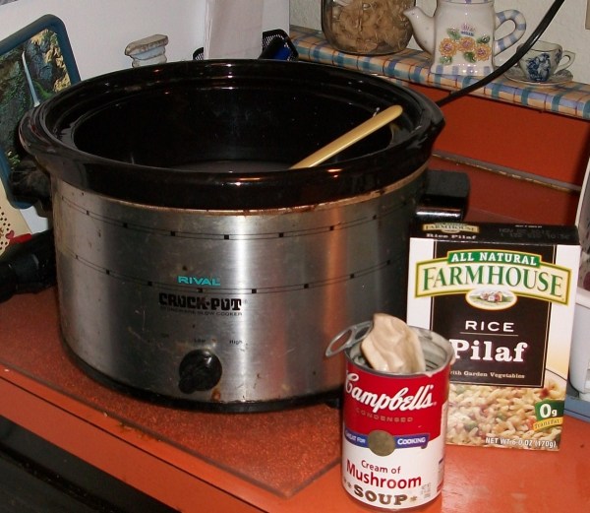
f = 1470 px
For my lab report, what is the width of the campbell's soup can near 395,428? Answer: 72 millimeters
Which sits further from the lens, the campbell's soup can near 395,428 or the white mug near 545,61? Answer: The white mug is deeper.
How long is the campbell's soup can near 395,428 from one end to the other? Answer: Looks like 129 millimeters.
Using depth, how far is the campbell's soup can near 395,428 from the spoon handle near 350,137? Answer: The distance is about 253 millimeters.
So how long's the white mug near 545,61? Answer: Around 54 millimeters long.
